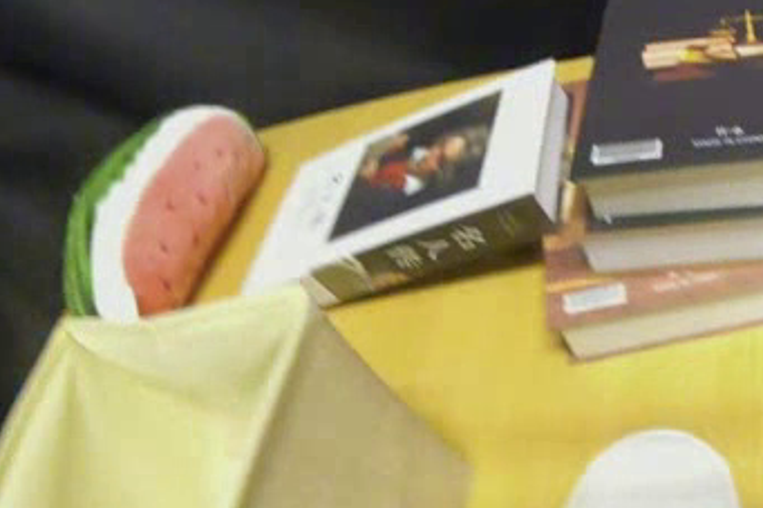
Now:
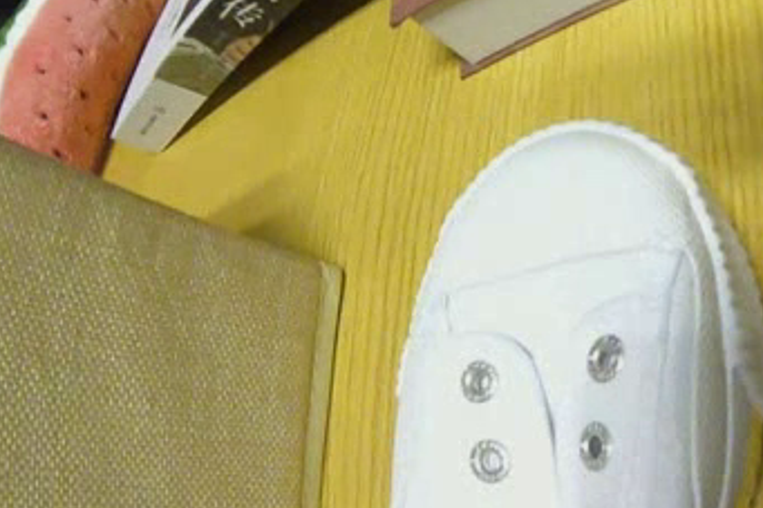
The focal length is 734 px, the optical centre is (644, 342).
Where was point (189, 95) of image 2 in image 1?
[326, 294]
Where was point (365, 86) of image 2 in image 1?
[491, 344]
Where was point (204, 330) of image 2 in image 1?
[418, 487]
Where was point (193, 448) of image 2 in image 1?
out of view
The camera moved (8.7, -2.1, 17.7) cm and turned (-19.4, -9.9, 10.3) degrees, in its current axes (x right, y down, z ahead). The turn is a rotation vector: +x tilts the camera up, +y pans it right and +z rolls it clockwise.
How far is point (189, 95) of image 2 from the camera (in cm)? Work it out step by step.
In image 1: (326, 294)
Lens distortion: too large to triangulate
Depth ≈ 32.2 cm
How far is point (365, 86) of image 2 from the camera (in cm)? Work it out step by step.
In image 1: (491, 344)
Lens distortion: too large to triangulate
Depth ≈ 29.2 cm
